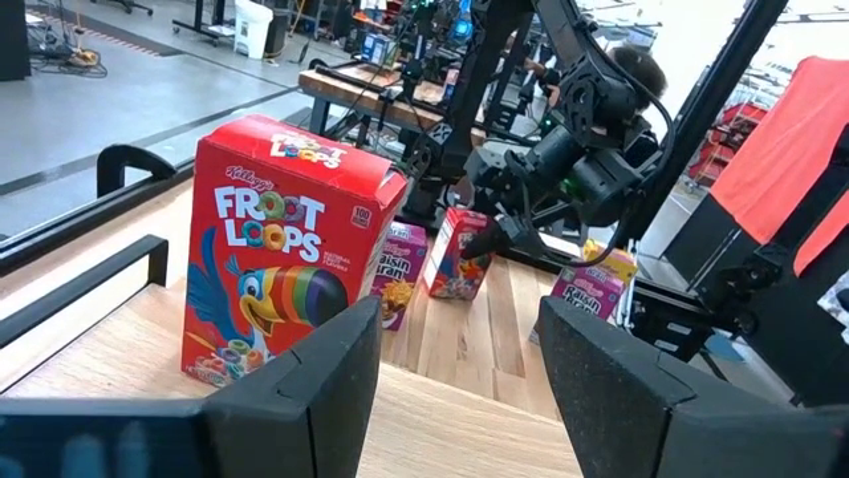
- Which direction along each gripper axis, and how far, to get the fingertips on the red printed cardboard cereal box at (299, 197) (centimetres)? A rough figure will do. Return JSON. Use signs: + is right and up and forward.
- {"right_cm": -6, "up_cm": 2, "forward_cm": 5}
